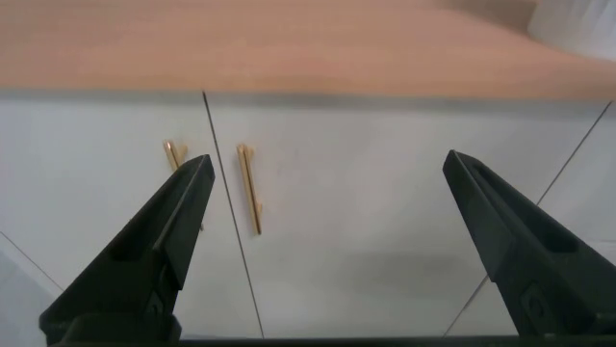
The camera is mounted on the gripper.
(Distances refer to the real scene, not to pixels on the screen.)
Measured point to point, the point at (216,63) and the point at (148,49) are 6.0 centimeters apart.
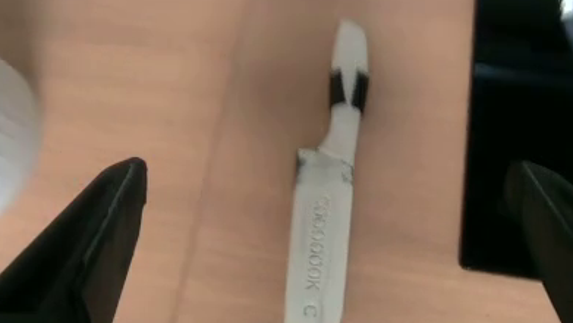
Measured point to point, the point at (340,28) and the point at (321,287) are 22.8 centimeters apart.
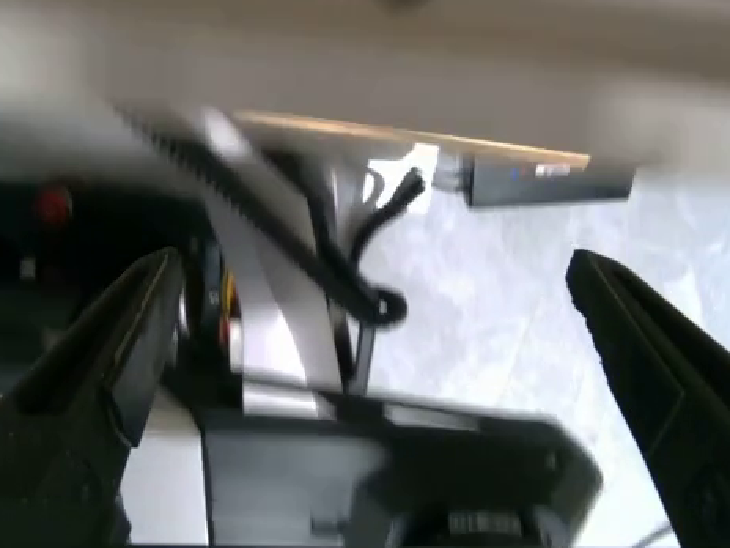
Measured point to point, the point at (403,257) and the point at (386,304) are 25.5 centimeters apart.
